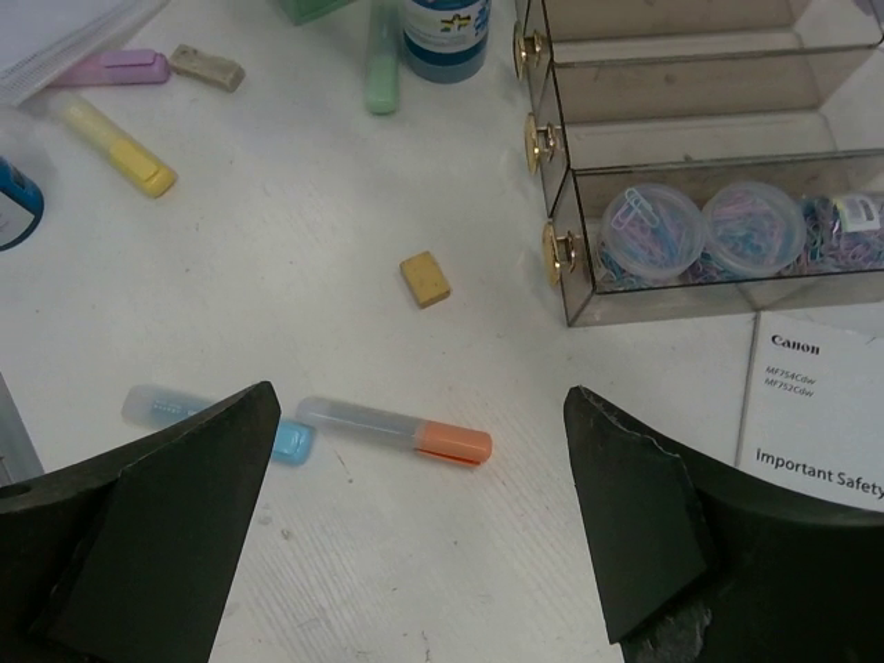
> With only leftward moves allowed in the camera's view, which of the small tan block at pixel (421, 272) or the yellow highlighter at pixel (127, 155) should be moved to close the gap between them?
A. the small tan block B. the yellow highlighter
A. the small tan block
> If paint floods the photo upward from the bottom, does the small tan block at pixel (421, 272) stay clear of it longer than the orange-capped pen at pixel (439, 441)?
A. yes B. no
A. yes
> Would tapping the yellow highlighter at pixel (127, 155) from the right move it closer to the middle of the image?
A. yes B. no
B. no
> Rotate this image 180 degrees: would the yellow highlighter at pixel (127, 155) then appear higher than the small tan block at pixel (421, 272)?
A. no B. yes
A. no
